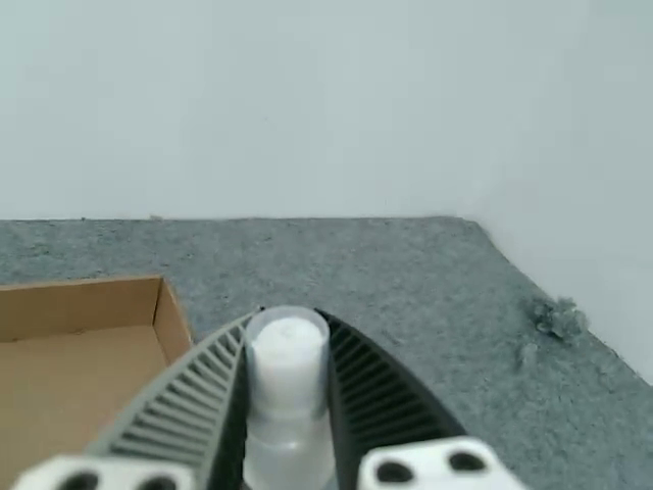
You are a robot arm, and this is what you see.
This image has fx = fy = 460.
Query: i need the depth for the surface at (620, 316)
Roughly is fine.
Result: 61 centimetres
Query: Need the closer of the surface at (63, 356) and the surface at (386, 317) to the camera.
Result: the surface at (63, 356)
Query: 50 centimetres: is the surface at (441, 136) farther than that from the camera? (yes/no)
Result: yes
